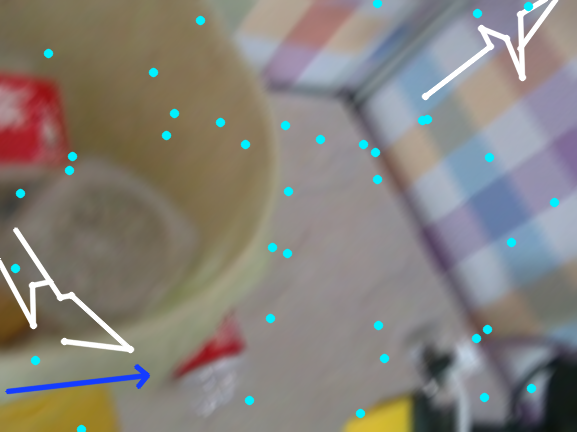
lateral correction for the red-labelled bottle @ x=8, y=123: Left by 17.7 cm.
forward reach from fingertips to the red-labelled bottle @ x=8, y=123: 17.7 cm.
